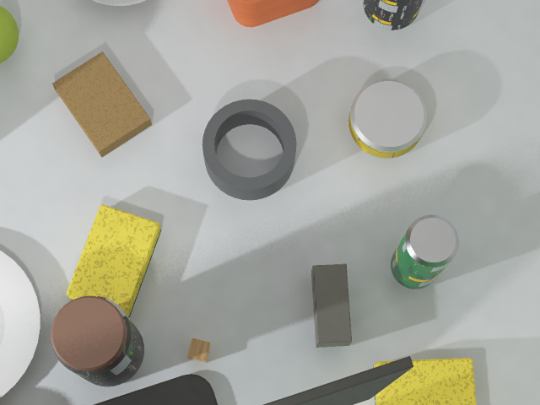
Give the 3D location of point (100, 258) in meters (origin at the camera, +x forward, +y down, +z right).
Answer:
(1.181, 0.060, -0.182)

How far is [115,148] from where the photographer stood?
1235mm

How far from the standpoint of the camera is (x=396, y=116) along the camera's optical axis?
47.82 inches

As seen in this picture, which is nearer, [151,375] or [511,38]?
[151,375]

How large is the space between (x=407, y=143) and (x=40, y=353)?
0.459 meters

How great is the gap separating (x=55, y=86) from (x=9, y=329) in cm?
27.4

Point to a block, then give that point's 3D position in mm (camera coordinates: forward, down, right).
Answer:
(331, 305), at (1159, 109, 64)

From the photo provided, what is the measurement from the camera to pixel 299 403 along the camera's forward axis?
766 mm

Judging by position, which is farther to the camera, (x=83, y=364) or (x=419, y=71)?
(x=419, y=71)

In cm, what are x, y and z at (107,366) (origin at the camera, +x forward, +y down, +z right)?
(104.2, 15.6, -15.4)

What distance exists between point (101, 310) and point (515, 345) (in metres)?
0.453

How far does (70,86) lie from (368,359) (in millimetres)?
447

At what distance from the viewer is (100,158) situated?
1.236 meters

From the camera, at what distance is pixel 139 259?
1.181m

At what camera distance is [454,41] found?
1.275 meters

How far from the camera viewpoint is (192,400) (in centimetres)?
116.1

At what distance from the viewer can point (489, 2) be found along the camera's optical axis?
128.8 cm

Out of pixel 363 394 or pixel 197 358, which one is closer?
pixel 363 394
